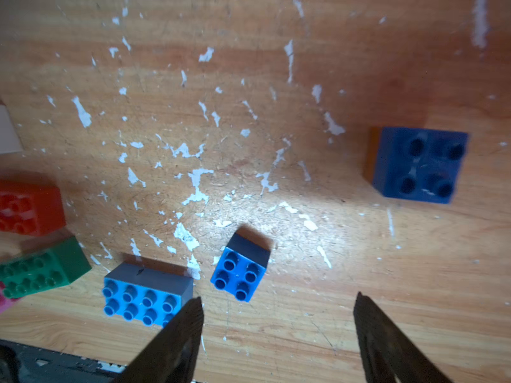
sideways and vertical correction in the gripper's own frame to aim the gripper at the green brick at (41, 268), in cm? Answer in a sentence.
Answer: The alignment correction needed for the green brick at (41, 268) in the gripper's frame is 18.8 centimetres to the left and 4.2 centimetres down.
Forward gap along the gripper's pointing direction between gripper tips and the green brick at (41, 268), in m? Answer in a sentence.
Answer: The fingertips would draw even with the green brick at (41, 268) after a forward move of 0.060 metres.
